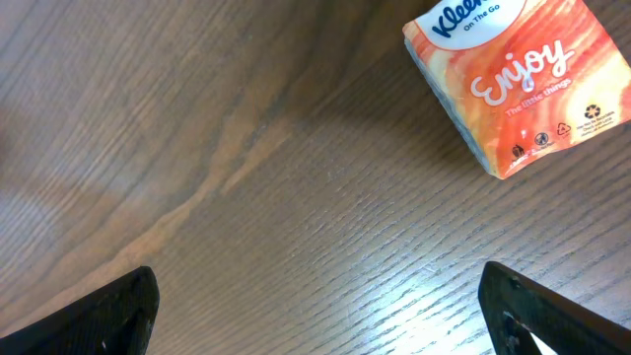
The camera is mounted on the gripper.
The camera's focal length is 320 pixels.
- From the camera's perspective on the wrist, up or down to point at the orange Kleenex tissue pack?
- Up.
- Does the orange Kleenex tissue pack appear on the left or right relative to the tool tip?
- Right.
- How far forward along the gripper's axis does the orange Kleenex tissue pack sit relative to the gripper's fingertips?
- 1.8 in.
